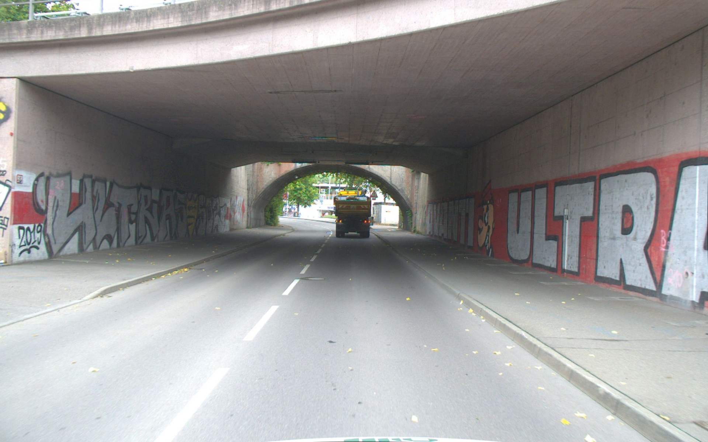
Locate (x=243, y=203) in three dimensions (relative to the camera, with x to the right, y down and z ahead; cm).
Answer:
(-942, -105, 4814)

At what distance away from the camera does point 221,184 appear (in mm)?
38413

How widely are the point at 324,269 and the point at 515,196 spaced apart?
734 cm

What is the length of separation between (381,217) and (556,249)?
6213 cm

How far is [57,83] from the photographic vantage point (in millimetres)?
15278

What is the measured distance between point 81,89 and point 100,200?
16.1 feet

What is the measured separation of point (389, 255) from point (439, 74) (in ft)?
41.7

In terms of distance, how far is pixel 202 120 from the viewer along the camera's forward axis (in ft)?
70.7

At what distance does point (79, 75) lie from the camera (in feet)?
46.5

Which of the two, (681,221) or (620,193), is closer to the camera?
(681,221)

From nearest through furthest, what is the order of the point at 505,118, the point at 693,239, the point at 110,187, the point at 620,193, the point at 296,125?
the point at 693,239, the point at 620,193, the point at 505,118, the point at 110,187, the point at 296,125

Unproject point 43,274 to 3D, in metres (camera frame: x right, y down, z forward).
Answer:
(-7.07, 1.22, 13.31)

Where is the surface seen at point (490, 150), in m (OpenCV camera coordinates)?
(5.38, -2.62, 24.39)

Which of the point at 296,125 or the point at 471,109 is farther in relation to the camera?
the point at 296,125

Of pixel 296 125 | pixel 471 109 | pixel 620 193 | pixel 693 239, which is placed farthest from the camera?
pixel 296 125

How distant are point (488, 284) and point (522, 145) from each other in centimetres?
785

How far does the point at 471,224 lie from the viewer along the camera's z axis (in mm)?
27531

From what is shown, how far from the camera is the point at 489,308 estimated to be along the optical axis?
9897 mm

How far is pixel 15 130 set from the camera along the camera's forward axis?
48.3ft

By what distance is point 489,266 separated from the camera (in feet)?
62.2

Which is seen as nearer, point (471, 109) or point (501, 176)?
point (471, 109)

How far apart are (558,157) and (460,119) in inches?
163

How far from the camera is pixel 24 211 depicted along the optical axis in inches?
596
